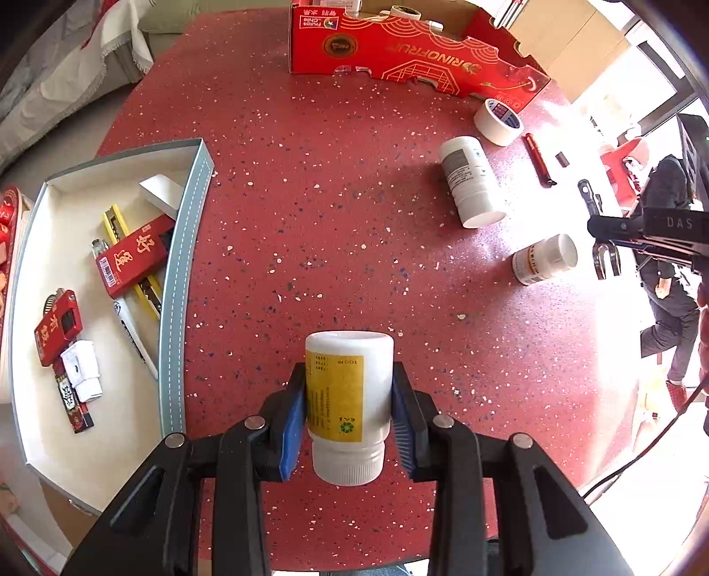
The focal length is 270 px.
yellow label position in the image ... <348, 399>
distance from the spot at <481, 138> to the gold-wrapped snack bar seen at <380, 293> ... not in the image
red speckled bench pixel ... <333, 213>
